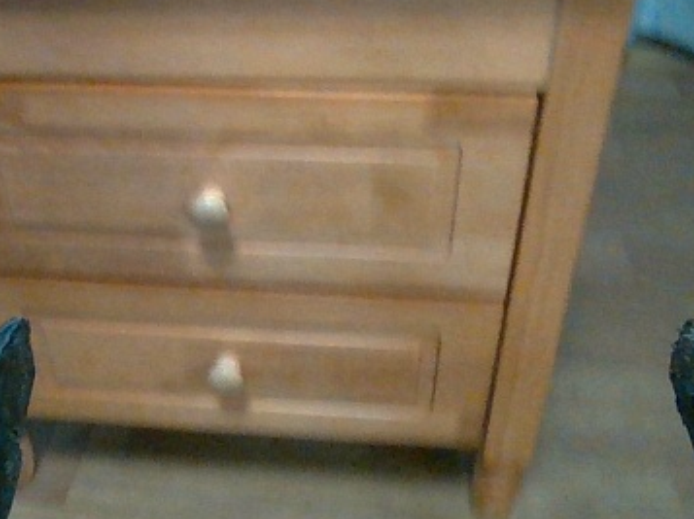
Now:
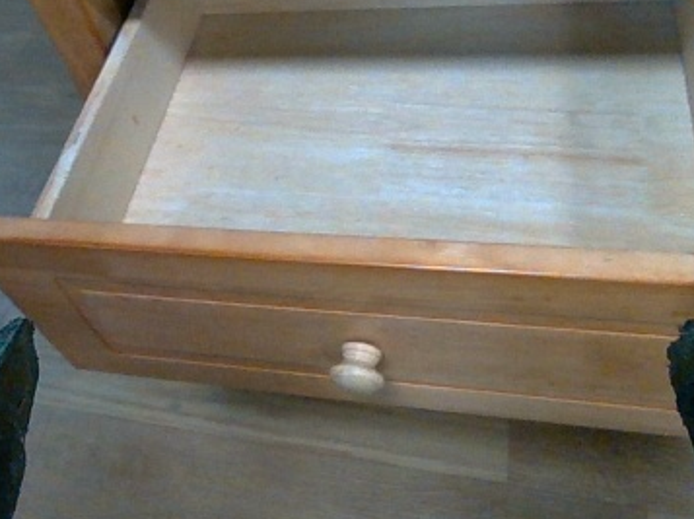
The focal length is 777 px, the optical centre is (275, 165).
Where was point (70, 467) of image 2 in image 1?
out of view
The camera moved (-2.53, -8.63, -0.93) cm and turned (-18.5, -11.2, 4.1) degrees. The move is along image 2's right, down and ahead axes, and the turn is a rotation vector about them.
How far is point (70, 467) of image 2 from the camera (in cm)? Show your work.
Match in image 1: out of view, so can't triangulate
Depth by eye: about 70.2 cm
